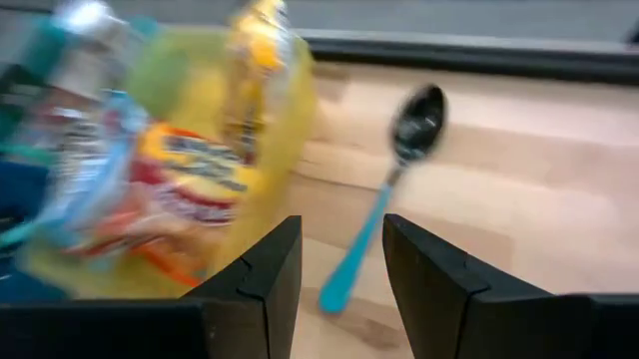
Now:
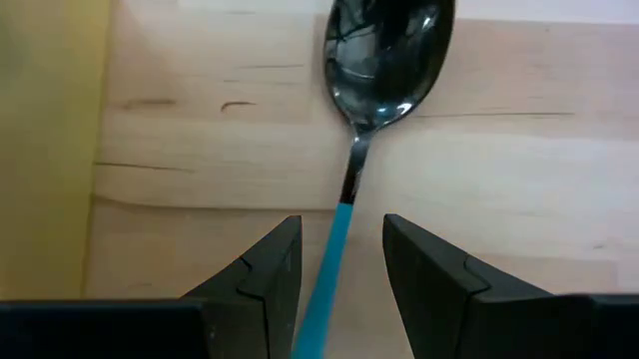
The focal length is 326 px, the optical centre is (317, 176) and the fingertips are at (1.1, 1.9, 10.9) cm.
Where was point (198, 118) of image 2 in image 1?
[337, 148]
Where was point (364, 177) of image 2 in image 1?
[400, 179]
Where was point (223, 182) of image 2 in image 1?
[339, 173]
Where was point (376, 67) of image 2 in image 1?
[411, 136]
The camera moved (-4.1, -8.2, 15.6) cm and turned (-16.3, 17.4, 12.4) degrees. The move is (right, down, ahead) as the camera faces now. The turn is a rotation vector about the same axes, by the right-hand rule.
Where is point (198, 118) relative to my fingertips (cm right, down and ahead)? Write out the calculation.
Match in image 1: (337, 148)
Lens distortion: small
With the camera's turn undone = (337, 148) rotated by (16.3, -17.4, -12.4) degrees = (216, 54)
Shift in y = 54 - 118 = -64 px
Pixels from centre = 54 - 176 = -122 px
Depth = (focal length · move down - pixels from centre · move ahead) / shift = (326 · (-8.2) - (-122) · 15.6) / (-64) = (-2673.2 - (-1903.2)) / (-64) = -770 / (-64) = 12.0 cm
Right of the camera = (x - centre x) · depth / focal length = (198 - 317) · 12.0 / 326 = -4.4 cm
Down from the camera = (y - centre y) · depth / focal length = (118 - 176) · 12.0 / 326 = -2.1 cm
From the fingertips = (right, down, depth) - fingertips = (-4.4, -2.1, 12.0) - (1.1, 1.9, 10.9) = (-5.5, -4.0, 1.1) cm
Would closing now pinch that exact spot? no
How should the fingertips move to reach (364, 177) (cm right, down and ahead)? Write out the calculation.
Match in image 1: (400, 179)
Lens distortion: small
With the camera's turn undone = (400, 179) rotated by (16.3, -17.4, -12.4) degrees = (289, 78)
Shift in y = 78 - 177 = -99 px
Pixels from centre = 78 - 176 = -98 px
Depth = (focal length · move down - pixels from centre · move ahead) / shift = (326 · (-8.2) - (-98) · 15.6) / (-99) = (-2673.2 - (-1528.8)) / (-99) = -1144.4 / (-99) = 11.6 cm
Right of the camera = (x - centre x) · depth / focal length = (364 - 317) · 11.6 / 326 = 1.7 cm
Down from the camera = (y - centre y) · depth / focal length = (177 - 176) · 11.6 / 326 = 0.0 cm
From the fingertips = (right, down, depth) - fingertips = (1.7, 0.0, 11.6) - (1.1, 1.9, 10.9) = (0.6, -1.9, 0.7) cm
Would closing now pinch that exact spot? maybe
